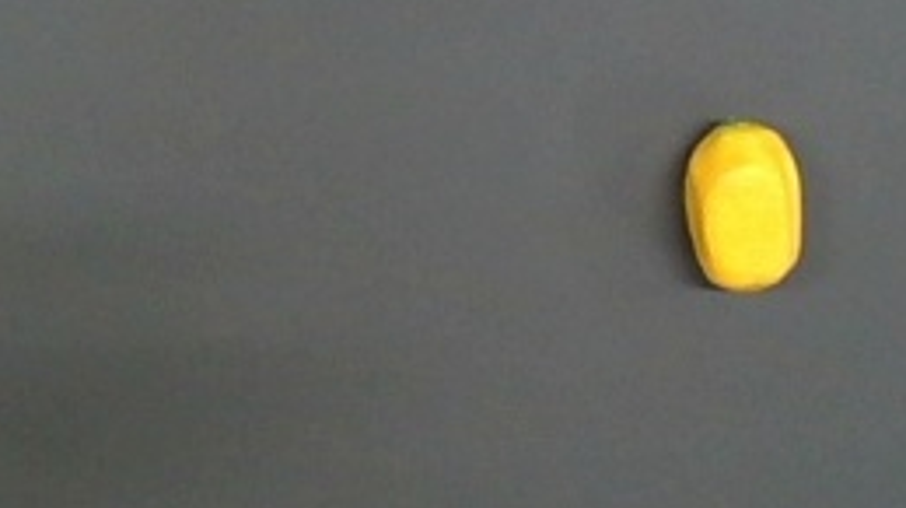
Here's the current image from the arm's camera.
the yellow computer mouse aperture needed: 5.1 cm
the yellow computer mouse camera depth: 60.9 cm
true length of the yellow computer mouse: 7.6 cm
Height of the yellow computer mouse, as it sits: 4.1 cm
